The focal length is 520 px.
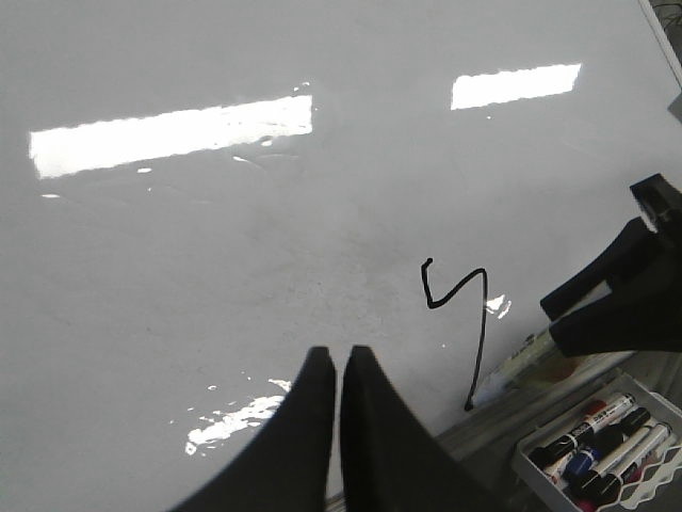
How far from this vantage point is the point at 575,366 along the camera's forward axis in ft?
1.00

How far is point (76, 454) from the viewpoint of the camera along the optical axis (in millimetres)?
242

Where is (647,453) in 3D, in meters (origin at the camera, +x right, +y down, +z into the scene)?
(0.302, 0.216, 0.524)

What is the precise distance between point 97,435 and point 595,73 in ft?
1.69

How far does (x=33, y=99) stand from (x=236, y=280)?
0.14m

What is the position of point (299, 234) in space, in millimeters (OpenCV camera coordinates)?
(-26, 0, 324)

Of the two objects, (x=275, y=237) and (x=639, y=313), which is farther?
(x=275, y=237)

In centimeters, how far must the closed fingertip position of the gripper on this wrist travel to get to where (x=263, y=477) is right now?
5.1

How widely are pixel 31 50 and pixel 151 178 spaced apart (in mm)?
89

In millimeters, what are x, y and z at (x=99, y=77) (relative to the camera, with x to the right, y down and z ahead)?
(-133, -86, 291)

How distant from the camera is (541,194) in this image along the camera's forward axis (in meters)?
0.44

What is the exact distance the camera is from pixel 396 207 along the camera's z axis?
36.4cm

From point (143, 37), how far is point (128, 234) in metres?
0.12

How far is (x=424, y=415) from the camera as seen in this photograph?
0.33 metres

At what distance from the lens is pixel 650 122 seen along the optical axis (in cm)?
54.2

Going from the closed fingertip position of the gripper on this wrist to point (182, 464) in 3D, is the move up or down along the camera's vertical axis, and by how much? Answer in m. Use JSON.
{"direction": "down", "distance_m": 0.080}

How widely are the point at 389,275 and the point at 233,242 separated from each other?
106 millimetres

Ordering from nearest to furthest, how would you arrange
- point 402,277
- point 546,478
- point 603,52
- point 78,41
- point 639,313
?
point 639,313, point 78,41, point 402,277, point 546,478, point 603,52

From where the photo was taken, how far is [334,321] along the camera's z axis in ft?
1.05

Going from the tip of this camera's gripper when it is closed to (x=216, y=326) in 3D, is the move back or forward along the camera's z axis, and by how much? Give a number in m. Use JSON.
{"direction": "forward", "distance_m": 0.169}

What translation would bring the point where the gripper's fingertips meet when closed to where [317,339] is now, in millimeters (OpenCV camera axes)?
(-14, 29, 194)

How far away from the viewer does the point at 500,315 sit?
382 millimetres

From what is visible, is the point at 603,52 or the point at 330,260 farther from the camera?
the point at 603,52

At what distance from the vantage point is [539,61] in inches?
18.92

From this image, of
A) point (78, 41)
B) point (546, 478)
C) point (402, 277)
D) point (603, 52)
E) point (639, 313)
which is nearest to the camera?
point (639, 313)

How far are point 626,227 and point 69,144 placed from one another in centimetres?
30.2

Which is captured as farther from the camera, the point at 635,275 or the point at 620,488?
the point at 620,488
